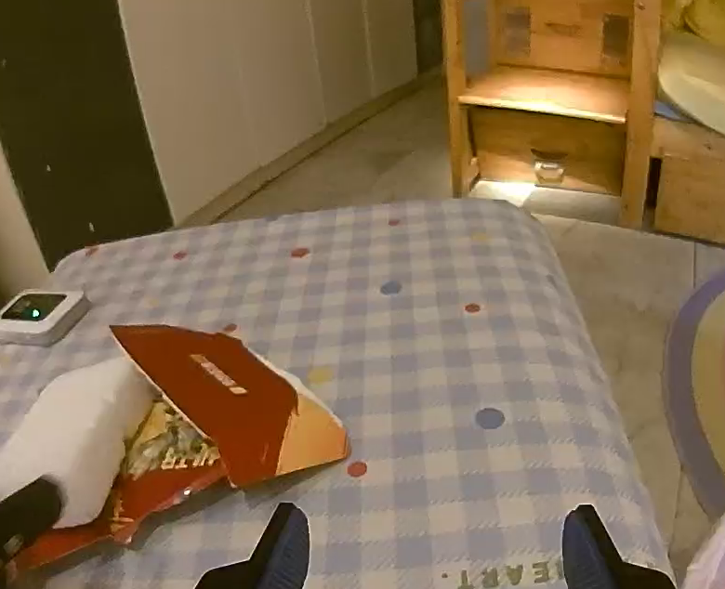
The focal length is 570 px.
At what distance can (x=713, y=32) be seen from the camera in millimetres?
1568

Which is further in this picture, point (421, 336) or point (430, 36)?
point (430, 36)

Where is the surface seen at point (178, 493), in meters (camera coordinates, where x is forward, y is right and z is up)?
(0.242, -0.086, -0.088)

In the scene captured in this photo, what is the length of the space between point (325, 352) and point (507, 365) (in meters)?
0.11

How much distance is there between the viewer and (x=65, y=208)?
3.799 ft

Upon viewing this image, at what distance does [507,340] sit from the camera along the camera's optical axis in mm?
333

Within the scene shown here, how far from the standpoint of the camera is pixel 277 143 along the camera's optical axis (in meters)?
1.78

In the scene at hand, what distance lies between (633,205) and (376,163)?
2.716 ft

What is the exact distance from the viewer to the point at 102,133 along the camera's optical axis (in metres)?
1.20

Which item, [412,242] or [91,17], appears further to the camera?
[91,17]

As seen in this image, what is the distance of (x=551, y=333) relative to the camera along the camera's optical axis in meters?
0.34

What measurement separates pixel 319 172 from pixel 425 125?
0.51 meters

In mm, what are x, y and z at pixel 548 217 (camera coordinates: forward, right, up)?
(1357, 453, 197)

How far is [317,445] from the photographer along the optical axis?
26.3 cm

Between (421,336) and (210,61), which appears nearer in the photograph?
(421,336)

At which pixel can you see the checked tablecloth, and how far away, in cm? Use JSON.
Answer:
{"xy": [428, 359], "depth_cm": 32.7}

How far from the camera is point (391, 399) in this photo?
0.30 meters

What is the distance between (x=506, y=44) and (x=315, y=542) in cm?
160.9
